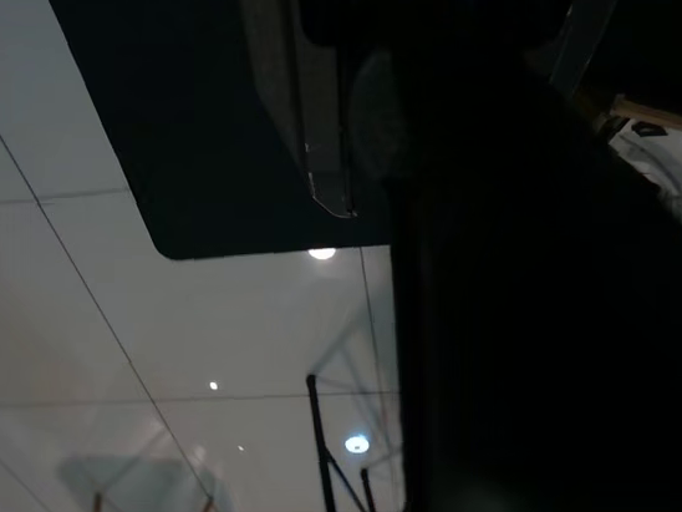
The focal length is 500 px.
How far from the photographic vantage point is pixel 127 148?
63.2 cm

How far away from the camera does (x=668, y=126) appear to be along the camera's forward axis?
527 mm

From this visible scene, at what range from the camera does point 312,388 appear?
3.863 feet

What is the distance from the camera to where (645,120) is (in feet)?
1.768

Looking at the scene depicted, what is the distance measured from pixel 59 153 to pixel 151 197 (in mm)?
334

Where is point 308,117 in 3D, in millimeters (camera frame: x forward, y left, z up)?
(70, 5, 20)

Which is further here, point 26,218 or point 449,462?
point 26,218

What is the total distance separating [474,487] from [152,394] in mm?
1378

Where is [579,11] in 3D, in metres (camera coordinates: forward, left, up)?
(0.066, -0.032, 0.033)

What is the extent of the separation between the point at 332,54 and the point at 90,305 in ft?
3.890

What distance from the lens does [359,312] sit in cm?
103.6

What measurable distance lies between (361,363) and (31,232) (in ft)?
2.433

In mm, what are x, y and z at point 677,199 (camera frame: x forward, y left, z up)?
(639, -447, 75)

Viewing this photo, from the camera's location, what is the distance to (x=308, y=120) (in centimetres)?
7.1

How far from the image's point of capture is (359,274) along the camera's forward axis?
3.208 feet

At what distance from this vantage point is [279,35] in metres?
0.061

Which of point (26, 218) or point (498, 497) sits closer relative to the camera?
point (498, 497)

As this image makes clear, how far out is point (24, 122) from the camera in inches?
34.03

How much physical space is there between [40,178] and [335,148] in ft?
3.348

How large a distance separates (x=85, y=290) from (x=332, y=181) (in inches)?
44.76
